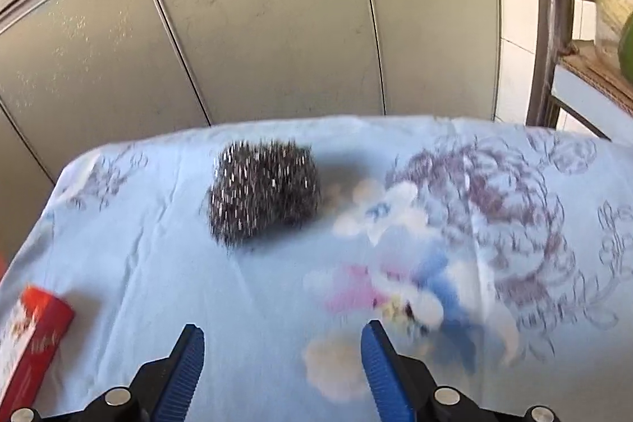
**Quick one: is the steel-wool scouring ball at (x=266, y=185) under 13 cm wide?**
Yes.

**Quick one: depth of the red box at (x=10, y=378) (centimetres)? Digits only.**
14.3

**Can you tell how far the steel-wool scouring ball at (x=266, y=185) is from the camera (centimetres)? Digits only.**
17.4

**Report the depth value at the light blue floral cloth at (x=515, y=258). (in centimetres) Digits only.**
14.9

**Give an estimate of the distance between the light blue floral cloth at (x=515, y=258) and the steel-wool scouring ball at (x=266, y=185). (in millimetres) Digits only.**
137

